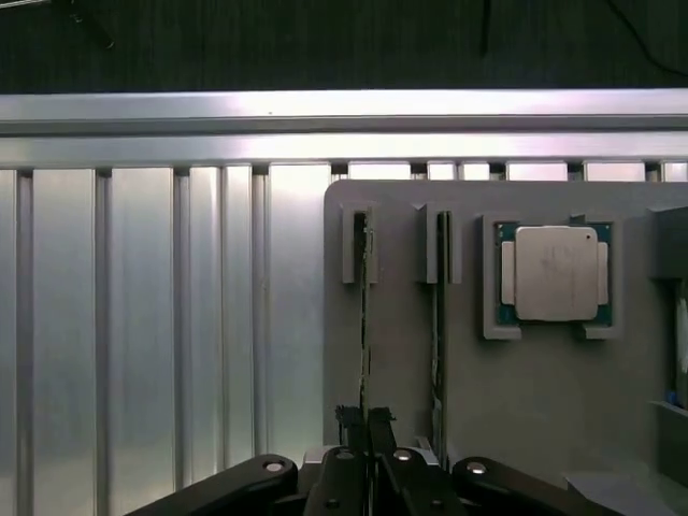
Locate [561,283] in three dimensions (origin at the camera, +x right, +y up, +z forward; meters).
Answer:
(0.099, -0.009, 0.191)

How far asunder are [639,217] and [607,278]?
0.129 ft

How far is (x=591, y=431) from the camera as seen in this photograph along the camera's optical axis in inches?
7.99

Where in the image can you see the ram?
[366,312]

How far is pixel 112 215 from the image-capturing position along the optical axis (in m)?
0.21

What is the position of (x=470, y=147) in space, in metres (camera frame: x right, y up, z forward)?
(0.064, 0.058, 0.214)

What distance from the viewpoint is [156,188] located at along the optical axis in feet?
0.70

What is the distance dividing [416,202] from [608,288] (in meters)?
0.10

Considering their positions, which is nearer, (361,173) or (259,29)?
(361,173)

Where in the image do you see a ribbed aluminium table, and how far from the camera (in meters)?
[140,321], 0.210 meters

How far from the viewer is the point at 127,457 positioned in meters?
0.21

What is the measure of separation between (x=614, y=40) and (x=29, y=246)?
137.2 centimetres

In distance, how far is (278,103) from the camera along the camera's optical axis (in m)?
0.21

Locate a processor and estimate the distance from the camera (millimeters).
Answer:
(556,273), 191 millimeters

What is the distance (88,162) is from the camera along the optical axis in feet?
0.69

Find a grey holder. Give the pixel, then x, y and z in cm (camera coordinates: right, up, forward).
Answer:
(516, 398), at (8.3, -6.5, 20.2)

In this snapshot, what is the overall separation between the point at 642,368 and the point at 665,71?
126.8cm

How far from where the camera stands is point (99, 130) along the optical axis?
0.703ft

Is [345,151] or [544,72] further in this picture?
[544,72]

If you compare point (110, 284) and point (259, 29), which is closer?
point (110, 284)

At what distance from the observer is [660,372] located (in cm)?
20.4
